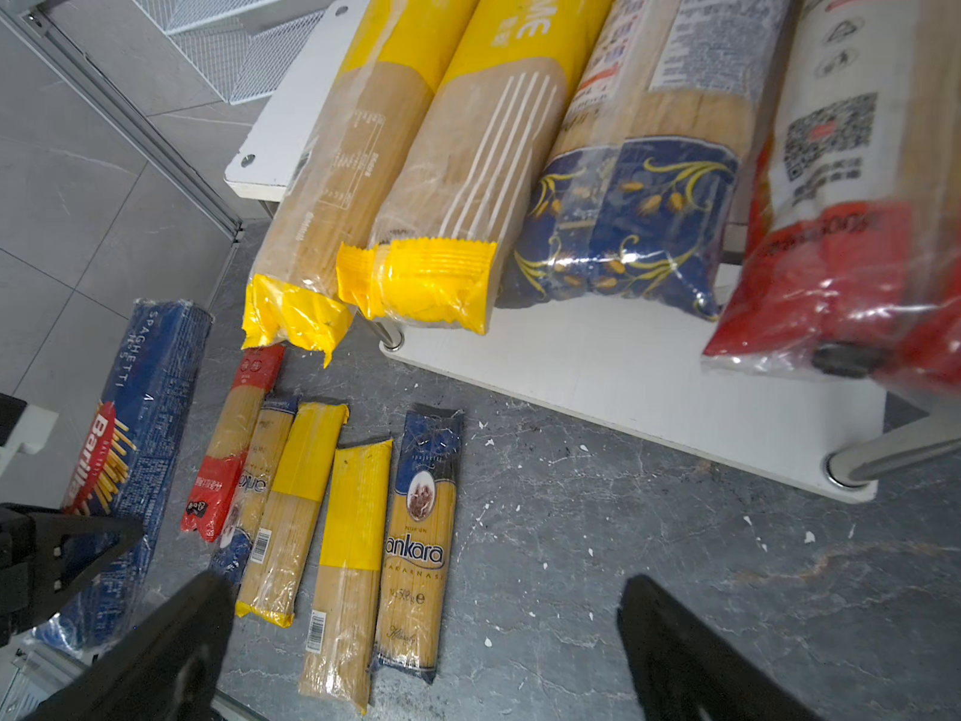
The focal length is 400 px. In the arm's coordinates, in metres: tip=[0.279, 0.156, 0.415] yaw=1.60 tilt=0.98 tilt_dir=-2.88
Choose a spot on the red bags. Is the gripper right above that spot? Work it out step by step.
Red bags: at (809, 281)
Spot straight below the gripper: (541, 584)
Error right in the image ≈ 0.112 m
Error up in the image ≈ 0.075 m
Image right, in the arm's axes = (cos(yaw), sin(yaw)) = (cos(1.60), sin(1.60)) = (-0.029, 1.000)
Image up, in the arm's axes = (-sin(yaw), cos(yaw)) = (-1.000, -0.029)
Move = error right × image right + error up × image up = 0.112 × (-0.029, 1.000) + 0.075 × (-1.000, -0.029) = (-0.078, 0.110) m
Goal = tip + move = (0.279, 0.156) + (-0.078, 0.110) = (0.201, 0.266) m
Length of the move = √((-0.078)² + 0.110²) = 0.135 m
Lined up (within 0.02 m)? 0.135 ≥ 0.02, so no
